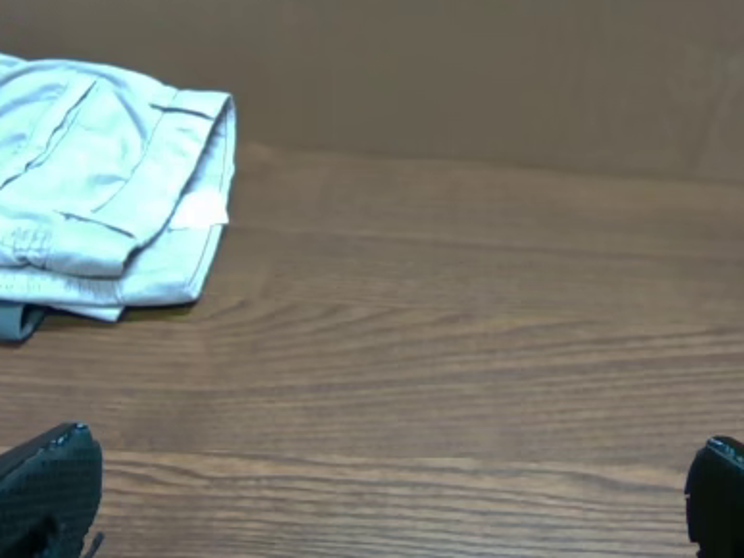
From the fingertips, the distance to the fabric located at (2, 177) comes to 388 millimetres.
